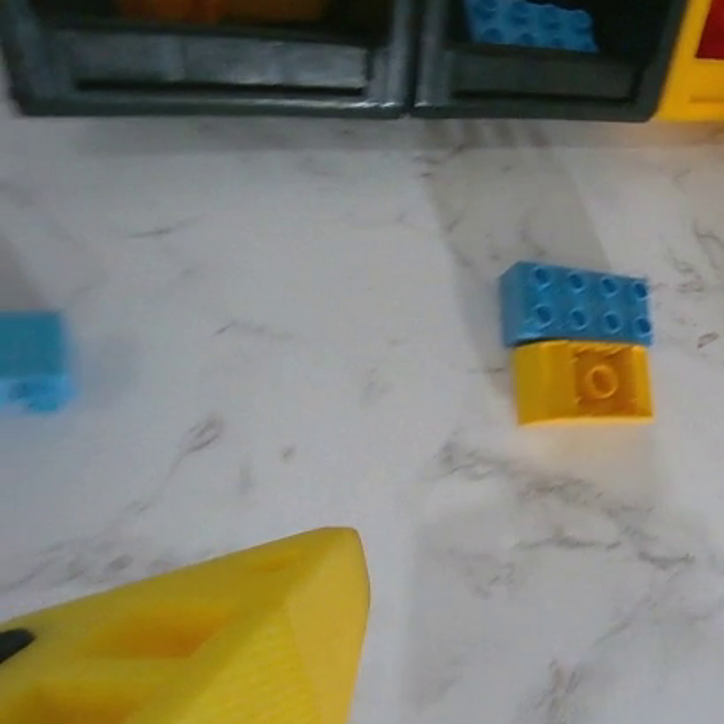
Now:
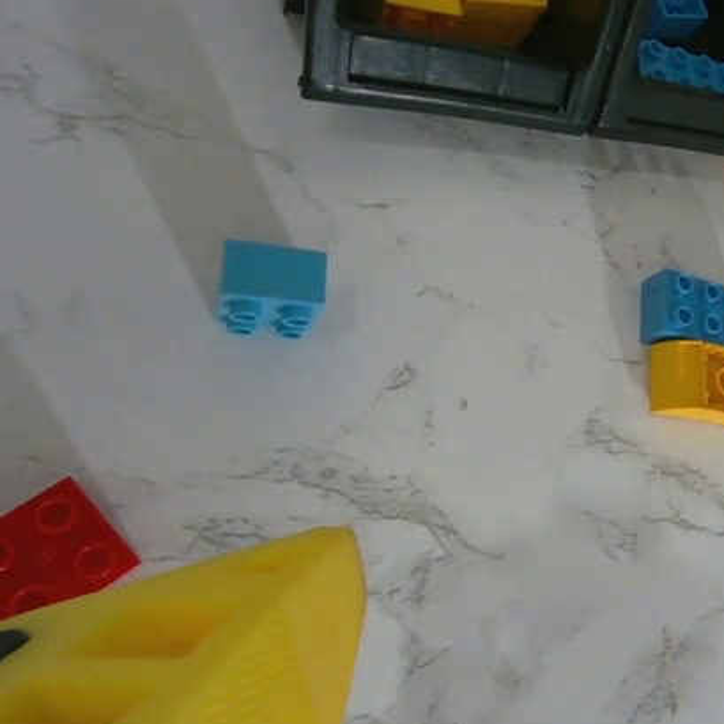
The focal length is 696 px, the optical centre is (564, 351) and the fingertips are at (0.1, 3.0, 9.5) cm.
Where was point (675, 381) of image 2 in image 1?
[540, 389]
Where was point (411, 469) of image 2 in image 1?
[228, 540]
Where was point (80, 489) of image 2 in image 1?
out of view
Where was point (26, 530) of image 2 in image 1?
out of view
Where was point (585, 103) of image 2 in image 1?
[396, 81]
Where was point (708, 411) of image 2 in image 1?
[581, 418]
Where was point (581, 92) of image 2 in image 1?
[389, 69]
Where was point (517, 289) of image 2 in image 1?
[345, 307]
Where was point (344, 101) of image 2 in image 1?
[84, 113]
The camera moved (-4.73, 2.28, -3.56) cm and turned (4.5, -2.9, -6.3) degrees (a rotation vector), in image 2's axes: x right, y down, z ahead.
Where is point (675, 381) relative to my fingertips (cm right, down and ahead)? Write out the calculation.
In image 1: (540, 389)
Lens distortion: small
With the camera's turn undone = (540, 389) rotated by (-4.5, 2.9, 6.3) degrees = (568, 443)
Parallax in x = 568 - 675 = -107 px
Pixels from centre = 568 - 564 = 4 px
Depth = (focal length × move right - pixels from centre × move ahead) / parallax = (696 × (-4.73) - 4 × (-3.56)) / (-107) = (-3292.08 - (-14.24)) / (-107) = -3277.84 / (-107) = 30.6 cm
Right of the camera = (x - centre x) × depth / focal length = (675 - 564) × 30.6 / 696 = 4.9 cm
Down from the camera = (y - centre y) × depth / focal length = (381 - 351) × 30.6 / 696 = 1.3 cm
Offset = (right, down, depth) - fingertips = (4.9, 1.3, 30.6) - (0.1, 3.0, 9.5) = (4.8, -1.7, 21.1) cm
If I closed now, would that point be between the fingertips? no
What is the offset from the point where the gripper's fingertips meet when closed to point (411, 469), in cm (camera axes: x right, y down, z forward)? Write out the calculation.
In image 1: (228, 540)
Lens distortion: small
With the camera's turn undone = (228, 540) rotated by (-4.5, 2.9, 6.3) degrees = (242, 558)
Parallax in x = 242 - 411 = -169 px
Pixels from centre = 242 - 564 = -322 px
Depth = (focal length × move right - pixels from centre × move ahead) / parallax = (696 × (-4.73) - (-322) × (-3.56)) / (-169) = (-3292.08 - 1146.32) / (-169) = -4438.4 / (-169) = 26.3 cm
Right of the camera = (x - centre x) × depth / focal length = (411 - 564) × 26.3 / 696 = -5.8 cm
Down from the camera = (y - centre y) × depth / focal length = (469 - 351) × 26.3 / 696 = 4.5 cm
Offset = (right, down, depth) - fingertips = (-5.8, 4.5, 26.3) - (0.1, 3.0, 9.5) = (-5.9, 1.5, 16.8) cm
If I closed now, would that point be between the fingertips? no
